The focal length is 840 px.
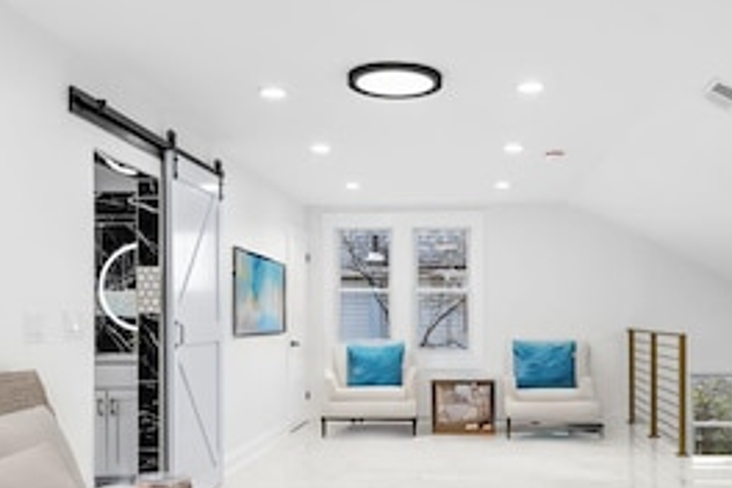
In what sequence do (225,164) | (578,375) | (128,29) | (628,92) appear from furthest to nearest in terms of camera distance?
(578,375) → (225,164) → (628,92) → (128,29)

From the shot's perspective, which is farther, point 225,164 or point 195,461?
point 225,164

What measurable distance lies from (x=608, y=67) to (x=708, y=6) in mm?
896

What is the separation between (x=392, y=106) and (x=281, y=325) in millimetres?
3501

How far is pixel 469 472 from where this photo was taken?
20.6 ft

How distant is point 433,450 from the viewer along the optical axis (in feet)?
24.2

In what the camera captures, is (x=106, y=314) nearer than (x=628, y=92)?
No

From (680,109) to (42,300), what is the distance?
3.48 metres

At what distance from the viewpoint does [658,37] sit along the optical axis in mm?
3685

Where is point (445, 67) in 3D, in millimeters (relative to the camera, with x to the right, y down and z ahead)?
(403, -848, 4252)

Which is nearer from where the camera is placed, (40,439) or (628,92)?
(40,439)

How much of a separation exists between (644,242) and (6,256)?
704cm

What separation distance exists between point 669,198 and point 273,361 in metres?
3.78

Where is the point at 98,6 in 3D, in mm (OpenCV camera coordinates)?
(-1021, -898, 3499)

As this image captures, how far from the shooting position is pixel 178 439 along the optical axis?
5.11 metres

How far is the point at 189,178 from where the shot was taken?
5.51m

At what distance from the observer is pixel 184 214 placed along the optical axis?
17.7 feet

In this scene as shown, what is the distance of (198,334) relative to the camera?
5.62 metres

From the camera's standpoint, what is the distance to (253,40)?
3880 mm

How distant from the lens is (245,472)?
640cm

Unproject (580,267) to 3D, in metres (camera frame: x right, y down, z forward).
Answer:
(2.35, 0.27, 9.01)

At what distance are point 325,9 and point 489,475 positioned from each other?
392 centimetres

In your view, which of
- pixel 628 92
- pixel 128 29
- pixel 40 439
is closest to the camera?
pixel 40 439
